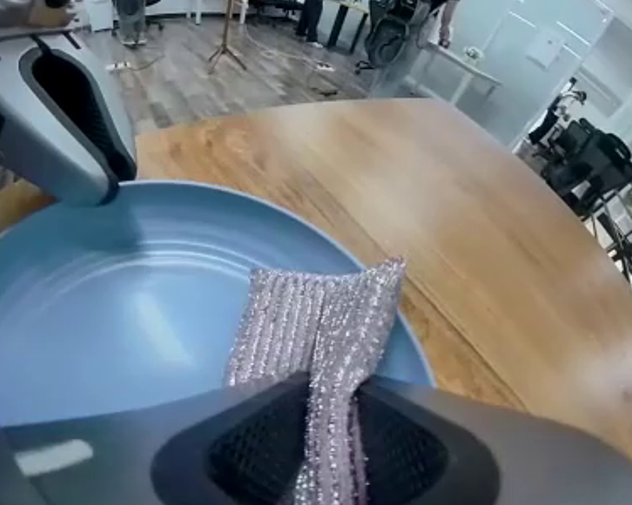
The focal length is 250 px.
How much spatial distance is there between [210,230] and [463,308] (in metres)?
0.187

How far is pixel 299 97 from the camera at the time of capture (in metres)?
2.027

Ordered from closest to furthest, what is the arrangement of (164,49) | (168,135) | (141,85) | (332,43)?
(168,135)
(141,85)
(164,49)
(332,43)

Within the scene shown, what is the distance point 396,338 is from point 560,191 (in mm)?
2460

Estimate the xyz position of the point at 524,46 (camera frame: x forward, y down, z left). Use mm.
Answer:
(2024, -2537, -2518)

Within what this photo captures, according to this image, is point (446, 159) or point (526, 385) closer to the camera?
point (526, 385)

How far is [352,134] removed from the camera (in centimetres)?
28.0

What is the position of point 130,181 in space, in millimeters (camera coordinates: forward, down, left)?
(121, -39, 102)

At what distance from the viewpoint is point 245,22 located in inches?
128.03

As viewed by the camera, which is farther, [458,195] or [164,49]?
[164,49]

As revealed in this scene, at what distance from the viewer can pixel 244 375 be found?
117 millimetres

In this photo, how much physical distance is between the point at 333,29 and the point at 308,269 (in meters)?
4.577

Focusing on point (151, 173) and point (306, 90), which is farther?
point (306, 90)

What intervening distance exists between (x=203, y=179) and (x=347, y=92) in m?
2.745

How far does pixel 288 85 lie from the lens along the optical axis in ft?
6.925

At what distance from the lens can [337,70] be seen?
106.90 inches

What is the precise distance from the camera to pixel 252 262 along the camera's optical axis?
0.143 meters

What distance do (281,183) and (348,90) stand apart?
2.789 metres

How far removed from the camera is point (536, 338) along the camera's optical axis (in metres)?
0.179

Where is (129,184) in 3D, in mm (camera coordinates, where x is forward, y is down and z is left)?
(119, -36, 101)

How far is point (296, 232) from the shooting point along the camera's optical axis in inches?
5.53

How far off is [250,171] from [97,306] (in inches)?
5.67

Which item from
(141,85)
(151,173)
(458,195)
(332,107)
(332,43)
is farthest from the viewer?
(332,43)
